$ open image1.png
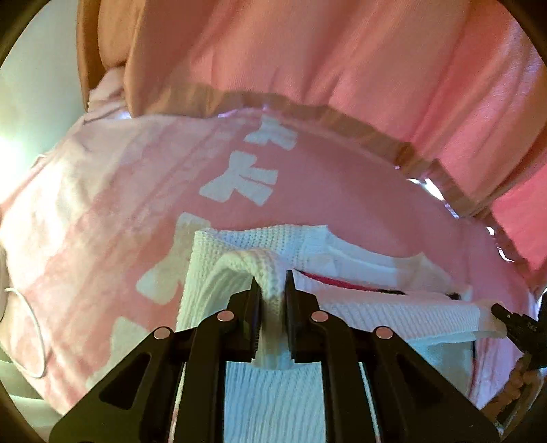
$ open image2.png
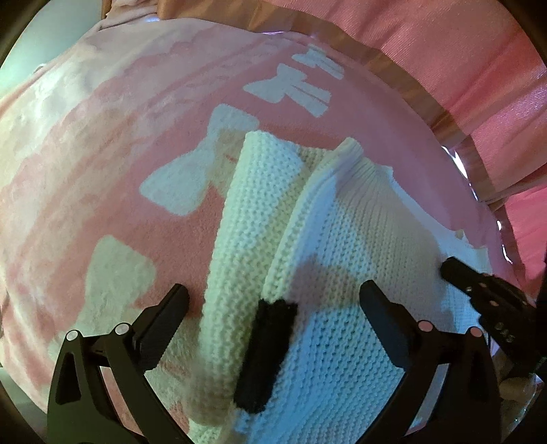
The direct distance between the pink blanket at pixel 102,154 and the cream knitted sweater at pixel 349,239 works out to 18.3 cm.
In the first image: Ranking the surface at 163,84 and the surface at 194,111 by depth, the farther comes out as the surface at 194,111.
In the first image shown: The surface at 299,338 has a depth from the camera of 7.5 cm.
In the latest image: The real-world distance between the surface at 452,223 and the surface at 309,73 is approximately 31.9 cm.
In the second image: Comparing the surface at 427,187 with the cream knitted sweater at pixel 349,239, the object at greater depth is the surface at 427,187.
